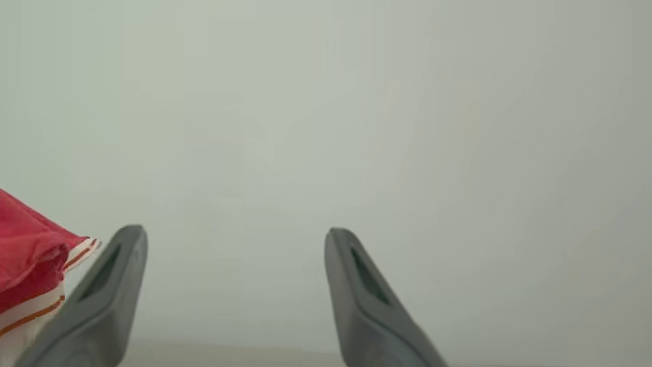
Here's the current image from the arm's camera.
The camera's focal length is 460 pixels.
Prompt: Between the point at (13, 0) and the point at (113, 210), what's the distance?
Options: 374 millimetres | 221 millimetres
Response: 374 millimetres

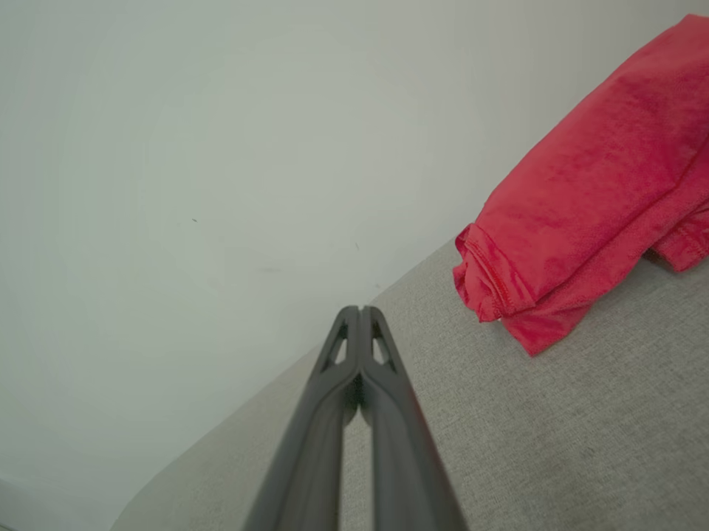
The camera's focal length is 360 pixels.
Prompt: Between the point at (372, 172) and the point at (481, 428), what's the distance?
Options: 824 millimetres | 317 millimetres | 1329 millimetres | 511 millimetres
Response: 511 millimetres

